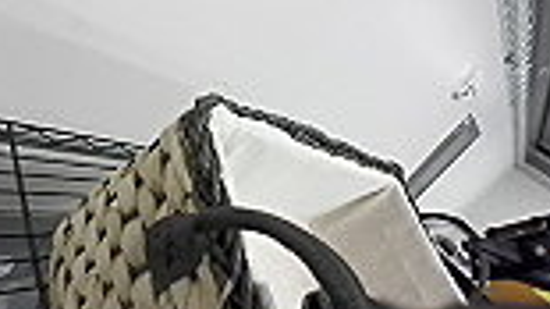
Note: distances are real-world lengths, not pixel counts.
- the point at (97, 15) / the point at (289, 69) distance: 39.6 centimeters
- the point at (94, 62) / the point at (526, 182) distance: 427.2 centimeters
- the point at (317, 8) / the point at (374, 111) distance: 48.5 centimeters
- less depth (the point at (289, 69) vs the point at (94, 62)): the point at (94, 62)
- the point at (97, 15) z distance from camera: 45.5 centimeters
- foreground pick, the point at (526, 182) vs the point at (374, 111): the point at (374, 111)
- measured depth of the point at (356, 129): 106.7 centimeters
